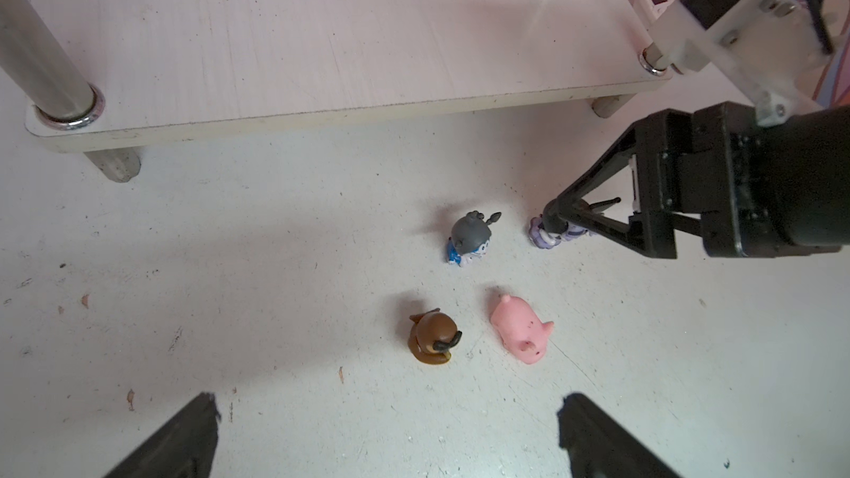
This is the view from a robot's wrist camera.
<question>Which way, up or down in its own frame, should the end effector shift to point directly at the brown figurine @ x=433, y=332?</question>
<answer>Shift down.</answer>
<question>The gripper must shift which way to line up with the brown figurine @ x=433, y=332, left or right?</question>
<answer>Right, as far as I can tell.</answer>
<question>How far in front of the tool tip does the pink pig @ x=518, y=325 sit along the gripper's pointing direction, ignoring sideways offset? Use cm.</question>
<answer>It's 13.2 cm.</answer>
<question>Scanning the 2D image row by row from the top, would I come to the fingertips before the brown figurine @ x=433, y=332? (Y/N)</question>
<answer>N.</answer>
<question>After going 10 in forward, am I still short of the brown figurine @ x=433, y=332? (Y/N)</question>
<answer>N</answer>
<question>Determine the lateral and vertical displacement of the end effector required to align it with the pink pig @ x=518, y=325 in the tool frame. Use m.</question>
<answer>Shift 0.094 m right and 0.094 m down.</answer>
